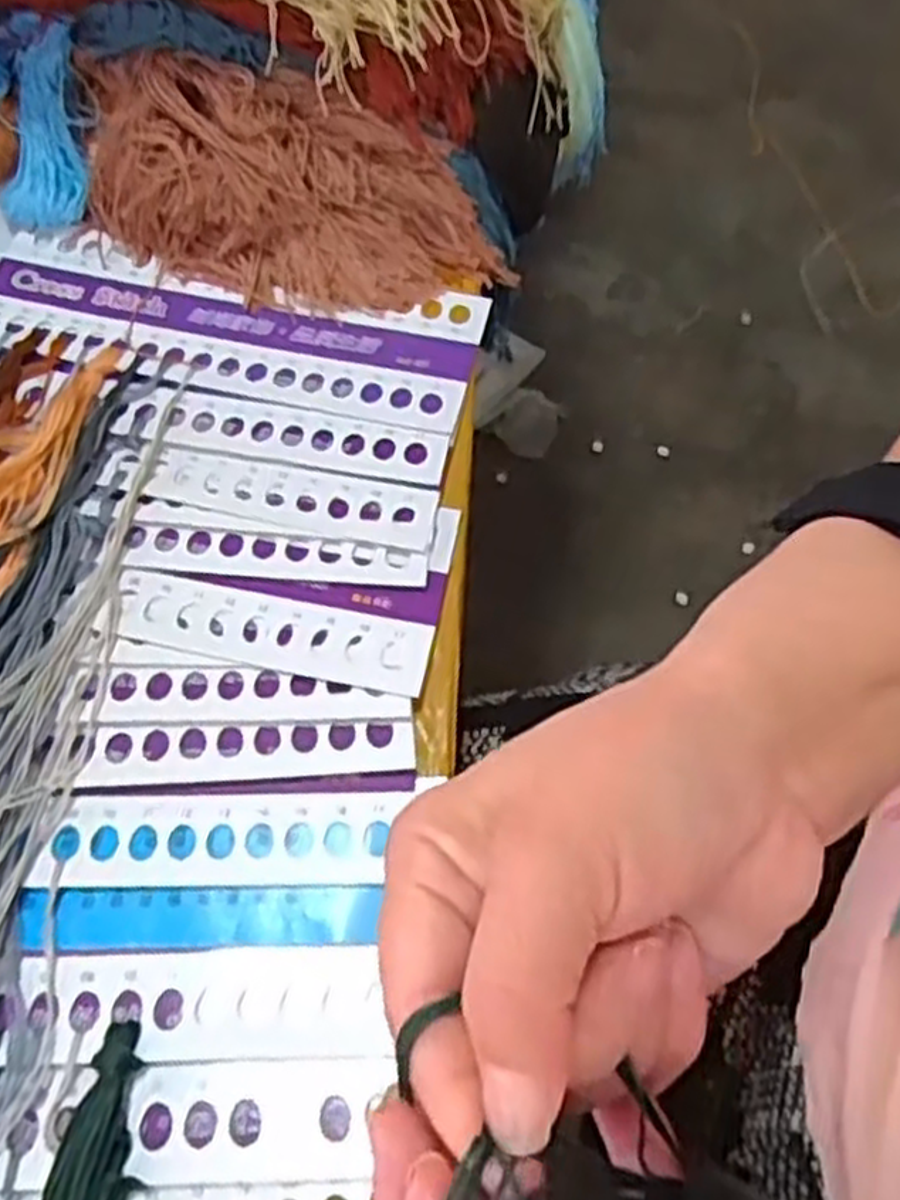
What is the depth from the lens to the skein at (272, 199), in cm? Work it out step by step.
Edges: (91, 212), (514, 276)
True size across the view ≈ 19.8 cm
Apparent size = √((514 - 91)² + (276 - 212)²) = 428 px
Focal length ≈ 1020 px
Distance = focal length · true size / apparent size = 1020 · 19.8 / 428 = 47.2 cm
